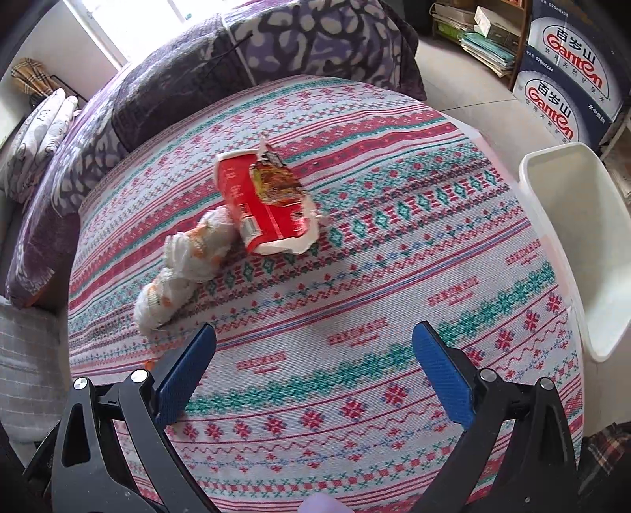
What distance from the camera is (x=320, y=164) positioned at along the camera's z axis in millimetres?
194

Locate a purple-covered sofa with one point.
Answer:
(275, 35)

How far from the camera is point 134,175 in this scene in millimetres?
269

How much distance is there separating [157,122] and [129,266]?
25.6 centimetres

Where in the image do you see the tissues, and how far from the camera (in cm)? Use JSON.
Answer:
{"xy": [189, 252], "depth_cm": 15.6}

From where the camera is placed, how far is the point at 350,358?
145 millimetres

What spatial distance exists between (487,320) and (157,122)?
493 mm

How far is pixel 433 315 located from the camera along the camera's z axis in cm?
14.1

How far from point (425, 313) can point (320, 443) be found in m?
0.11

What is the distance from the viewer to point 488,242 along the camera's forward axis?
0.14 meters

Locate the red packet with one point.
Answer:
[268, 205]

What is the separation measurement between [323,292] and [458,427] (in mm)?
137

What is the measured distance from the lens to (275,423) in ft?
0.45

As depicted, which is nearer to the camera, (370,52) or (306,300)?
(306,300)

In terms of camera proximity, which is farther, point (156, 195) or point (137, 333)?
point (156, 195)

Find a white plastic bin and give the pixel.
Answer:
[568,245]

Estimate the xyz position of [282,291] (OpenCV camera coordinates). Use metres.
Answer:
(-0.023, 0.024, 0.169)

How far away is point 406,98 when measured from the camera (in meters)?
0.23

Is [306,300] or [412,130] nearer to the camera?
[306,300]

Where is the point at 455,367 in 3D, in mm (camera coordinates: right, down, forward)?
(50, 39, 70)

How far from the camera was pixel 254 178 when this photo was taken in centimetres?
14.1
